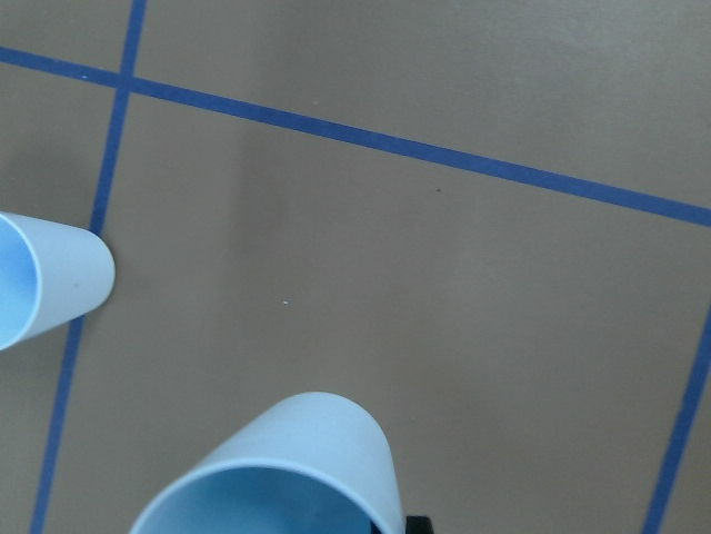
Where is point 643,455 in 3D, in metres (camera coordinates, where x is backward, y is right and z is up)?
(-0.310, 0.175, -0.115)

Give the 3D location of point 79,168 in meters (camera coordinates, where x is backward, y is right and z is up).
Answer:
(-0.348, -0.188, 0.066)

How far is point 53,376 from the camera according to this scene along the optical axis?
358 mm

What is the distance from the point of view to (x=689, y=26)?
0.293 metres

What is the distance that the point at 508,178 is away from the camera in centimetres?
31.0

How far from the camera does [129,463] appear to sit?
354 mm

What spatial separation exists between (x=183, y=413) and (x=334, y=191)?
0.181 m

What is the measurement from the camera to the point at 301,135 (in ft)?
1.071

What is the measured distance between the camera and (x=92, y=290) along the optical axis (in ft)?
1.031

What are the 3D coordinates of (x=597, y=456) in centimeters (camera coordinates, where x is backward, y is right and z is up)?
(-31.4, 14.8, -11.7)

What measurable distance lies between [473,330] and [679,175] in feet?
0.492

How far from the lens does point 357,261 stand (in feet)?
1.070

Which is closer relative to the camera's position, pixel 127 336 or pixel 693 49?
pixel 693 49

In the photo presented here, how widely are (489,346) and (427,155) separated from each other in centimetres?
12.4

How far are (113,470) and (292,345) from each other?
0.157 metres

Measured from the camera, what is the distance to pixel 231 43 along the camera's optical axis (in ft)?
1.080

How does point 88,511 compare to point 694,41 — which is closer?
point 694,41

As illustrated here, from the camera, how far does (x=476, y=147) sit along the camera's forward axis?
313 mm

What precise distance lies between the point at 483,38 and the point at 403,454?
0.863ft

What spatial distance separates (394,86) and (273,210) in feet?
0.358

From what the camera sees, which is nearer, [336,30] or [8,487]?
[336,30]
